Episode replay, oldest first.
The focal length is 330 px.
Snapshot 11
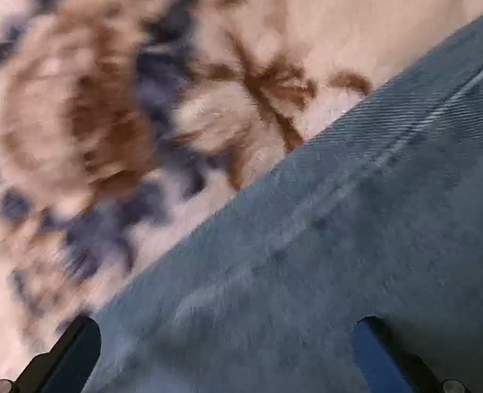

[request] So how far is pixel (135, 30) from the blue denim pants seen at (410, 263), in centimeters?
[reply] 15.0
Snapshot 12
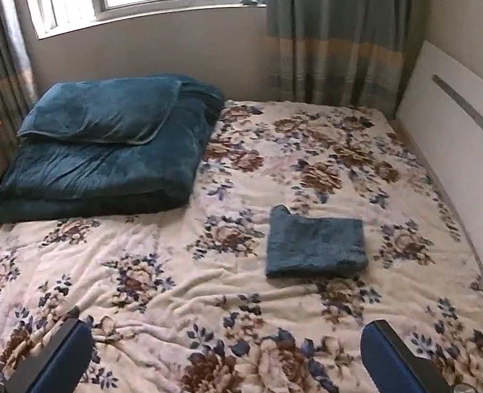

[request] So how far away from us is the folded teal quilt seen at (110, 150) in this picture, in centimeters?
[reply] 112.8
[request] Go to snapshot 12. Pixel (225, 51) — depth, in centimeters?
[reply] 168.4
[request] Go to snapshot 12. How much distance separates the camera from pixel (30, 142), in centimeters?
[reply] 116.9
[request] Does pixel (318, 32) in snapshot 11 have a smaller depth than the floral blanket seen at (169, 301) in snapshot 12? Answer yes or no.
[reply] yes
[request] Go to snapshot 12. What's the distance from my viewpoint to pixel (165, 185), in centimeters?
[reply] 103.9
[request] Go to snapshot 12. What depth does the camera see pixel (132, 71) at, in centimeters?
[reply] 176.5
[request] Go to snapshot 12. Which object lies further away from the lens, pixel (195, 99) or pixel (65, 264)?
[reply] pixel (195, 99)
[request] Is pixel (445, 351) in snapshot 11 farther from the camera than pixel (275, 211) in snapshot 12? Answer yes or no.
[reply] no
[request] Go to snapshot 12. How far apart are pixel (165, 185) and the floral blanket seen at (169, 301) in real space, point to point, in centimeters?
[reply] 38.9
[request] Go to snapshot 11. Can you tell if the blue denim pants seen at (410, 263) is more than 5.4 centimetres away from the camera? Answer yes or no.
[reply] yes
